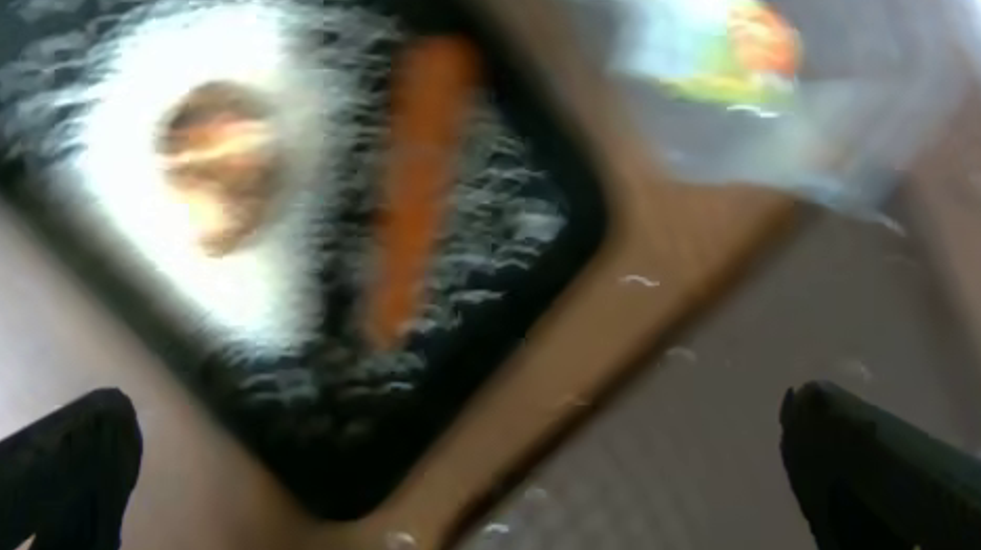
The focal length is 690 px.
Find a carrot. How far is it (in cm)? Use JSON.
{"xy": [437, 74], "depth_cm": 28.7}
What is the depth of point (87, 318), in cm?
25.5
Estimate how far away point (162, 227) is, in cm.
26.3
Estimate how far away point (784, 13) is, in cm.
42.0
